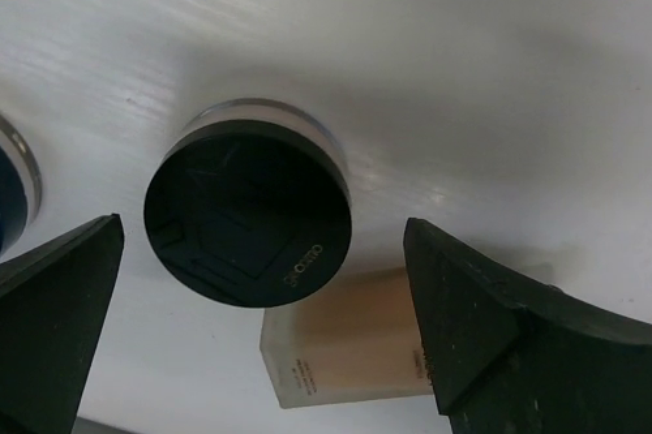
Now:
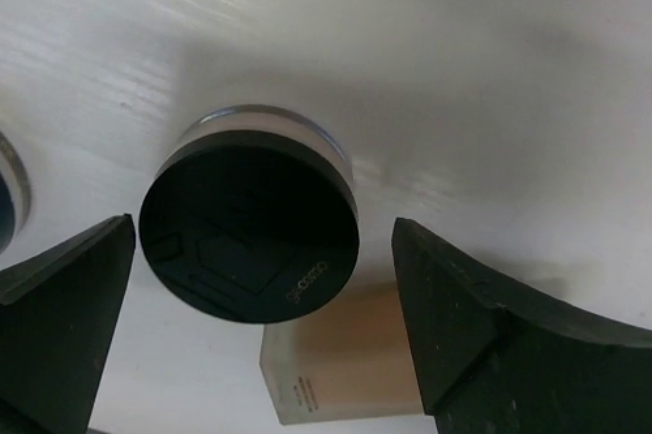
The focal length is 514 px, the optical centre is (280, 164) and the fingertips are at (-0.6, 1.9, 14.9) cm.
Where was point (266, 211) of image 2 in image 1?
[263, 196]
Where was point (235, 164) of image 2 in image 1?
[233, 152]
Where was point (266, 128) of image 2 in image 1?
[264, 118]
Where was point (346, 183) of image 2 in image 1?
[340, 171]
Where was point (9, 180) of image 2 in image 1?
[22, 172]
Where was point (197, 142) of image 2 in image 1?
[198, 132]
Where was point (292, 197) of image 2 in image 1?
[288, 183]
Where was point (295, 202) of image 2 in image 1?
[290, 188]
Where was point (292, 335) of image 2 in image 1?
[291, 319]
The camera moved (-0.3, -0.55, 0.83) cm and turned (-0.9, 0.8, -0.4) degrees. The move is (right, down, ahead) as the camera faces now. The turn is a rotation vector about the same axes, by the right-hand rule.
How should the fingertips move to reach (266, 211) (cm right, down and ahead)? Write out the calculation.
Match in image 1: (263, 196)
Lens distortion: small
Without the rotation = (263, 196) rotated by (0.9, -0.8, 0.4) degrees = (256, 188)
Shift in y = 188 − 211 = -23 px
Pixels from centre = 188 − 164 = 24 px
Depth = (focal length × move down − pixels from centre × move ahead) / shift = (514 × (-0.55) − 24 × 0.83) / (-23) = (-282.7 − 19.92) / (-23) = -302.62 / (-23) = 13.2 cm
Right of the camera = (x − centre x) × depth / focal length = (266 − 280) × 13.2 / 514 = -0.4 cm
Down from the camera = (y − centre y) × depth / focal length = (211 − 164) × 13.2 / 514 = 1.2 cm
From the fingertips = (right, down, depth) − fingertips = (-0.4, 1.2, 13.2) − (-0.6, 1.9, 14.9) = (0.2, -0.7, -1.7) cm
If I closed now, would that point be between the fingertips? maybe
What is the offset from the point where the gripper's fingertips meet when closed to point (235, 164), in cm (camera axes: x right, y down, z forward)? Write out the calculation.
Match in image 1: (233, 152)
Lens distortion: small
Without the rotation = (233, 152) rotated by (0.9, -0.8, 0.4) degrees = (226, 144)
Shift in y = 144 − 164 = -20 px
Pixels from centre = 144 − 164 = -20 px
Depth = (focal length × move down − pixels from centre × move ahead) / shift = (514 × (-0.55) − (-20) × 0.83) / (-20) = (-282.7 − (-16.6)) / (-20) = -266.1 / (-20) = 13.3 cm
Right of the camera = (x − centre x) × depth / focal length = (235 − 280) × 13.3 / 514 = -1.2 cm
Down from the camera = (y − centre y) × depth / focal length = (164 − 164) × 13.3 / 514 = 0.0 cm
From the fingertips = (right, down, depth) − fingertips = (-1.2, 0.0, 13.3) − (-0.6, 1.9, 14.9) = (-0.6, -1.9, -1.6) cm
If I closed now, would that point be between the fingertips? no
